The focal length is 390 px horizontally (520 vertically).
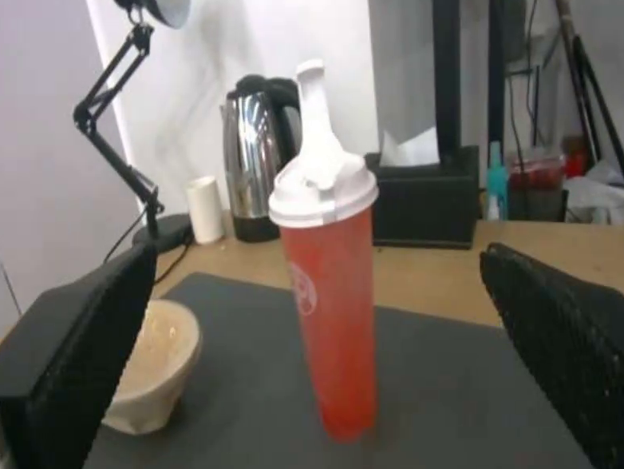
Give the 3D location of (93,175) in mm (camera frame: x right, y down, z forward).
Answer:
(-684, -139, 1167)

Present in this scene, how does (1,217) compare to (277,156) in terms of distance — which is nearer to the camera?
(277,156)

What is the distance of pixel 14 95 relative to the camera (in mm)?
1007

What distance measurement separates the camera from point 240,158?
74.9cm

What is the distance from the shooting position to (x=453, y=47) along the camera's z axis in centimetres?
75.4

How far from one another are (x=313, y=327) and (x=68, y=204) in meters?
1.11

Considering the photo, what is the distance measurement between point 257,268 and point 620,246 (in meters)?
0.54

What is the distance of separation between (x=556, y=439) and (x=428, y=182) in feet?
1.10

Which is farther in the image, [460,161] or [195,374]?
[460,161]

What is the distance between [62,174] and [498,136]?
52.18 inches

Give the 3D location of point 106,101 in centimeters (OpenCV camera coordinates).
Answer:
(-44.6, -21.6, 81.4)

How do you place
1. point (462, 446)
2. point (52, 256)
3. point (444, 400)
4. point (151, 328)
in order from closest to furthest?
1. point (462, 446)
2. point (444, 400)
3. point (151, 328)
4. point (52, 256)

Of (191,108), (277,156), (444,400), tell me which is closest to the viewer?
(444,400)

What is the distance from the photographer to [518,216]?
40.04 inches

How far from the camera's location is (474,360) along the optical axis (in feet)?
1.37

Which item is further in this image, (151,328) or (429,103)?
(429,103)

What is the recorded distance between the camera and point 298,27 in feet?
2.51

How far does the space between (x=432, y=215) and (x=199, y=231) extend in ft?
1.53

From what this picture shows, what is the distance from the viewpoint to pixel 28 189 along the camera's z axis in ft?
3.46

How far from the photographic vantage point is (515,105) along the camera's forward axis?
1505 millimetres

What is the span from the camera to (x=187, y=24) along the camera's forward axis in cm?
90.7

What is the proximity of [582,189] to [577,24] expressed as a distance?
1.00 metres

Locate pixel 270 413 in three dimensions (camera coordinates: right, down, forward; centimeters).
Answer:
(-4.5, 14.2, 40.1)
